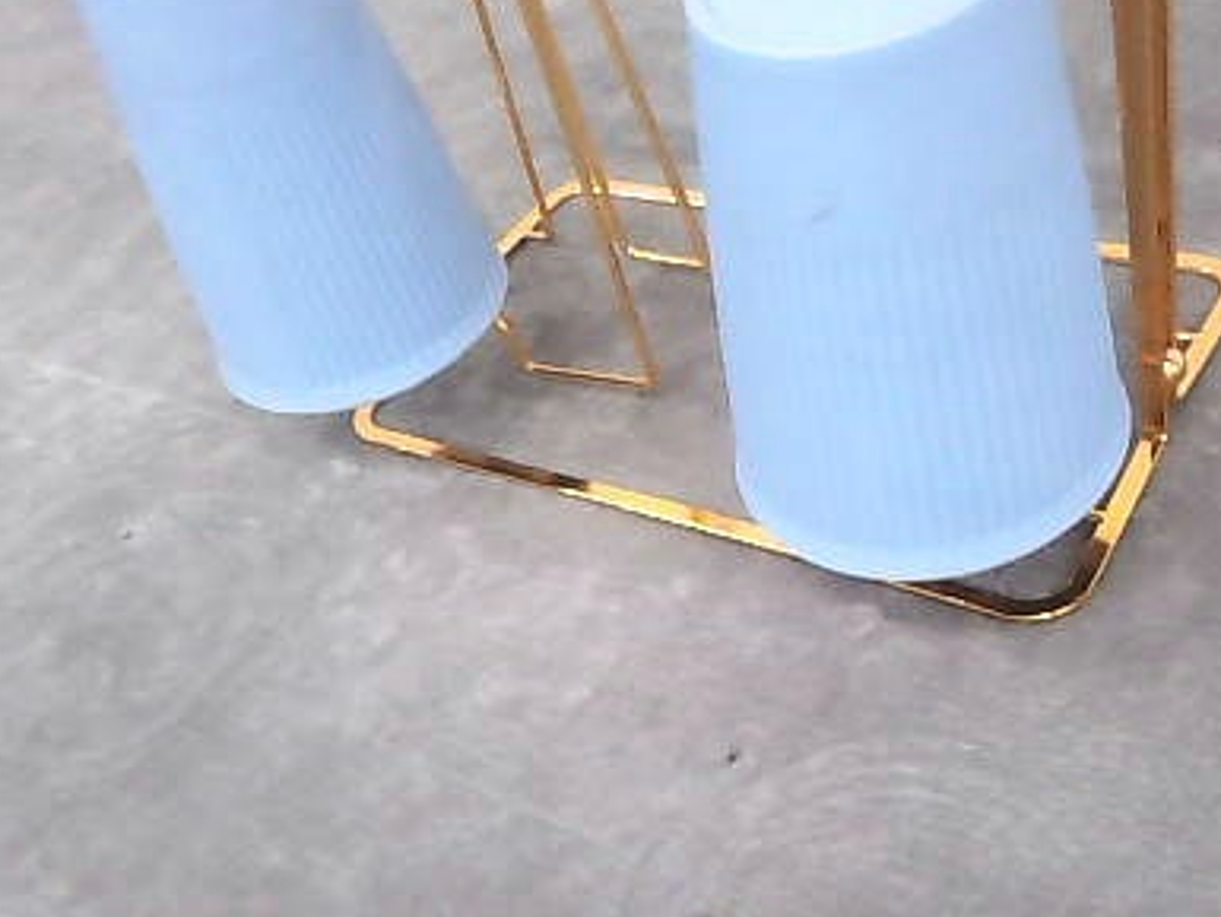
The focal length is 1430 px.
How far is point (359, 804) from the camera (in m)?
0.34
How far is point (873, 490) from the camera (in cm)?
27.3
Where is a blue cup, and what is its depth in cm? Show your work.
Location: (328, 236)
Endpoints: (149, 192), (411, 86)
Size in the image = √((411 − 149)² + (192 − 86)²) = 283 px
Real size ≈ 6.8 cm
Distance from the camera = focal length × real size ÷ size in the image = 1430 × 6.8 ÷ 283 = 34.4 cm
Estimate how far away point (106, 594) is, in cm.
41.7
